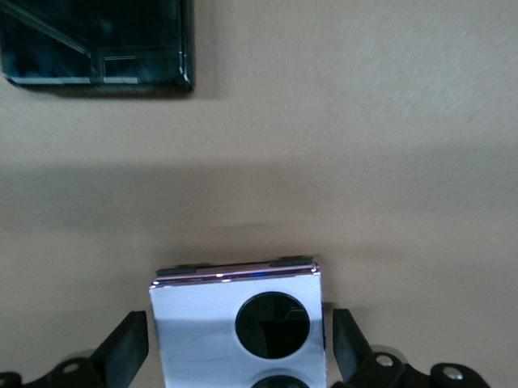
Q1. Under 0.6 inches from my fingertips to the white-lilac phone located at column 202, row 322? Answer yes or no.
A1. No.

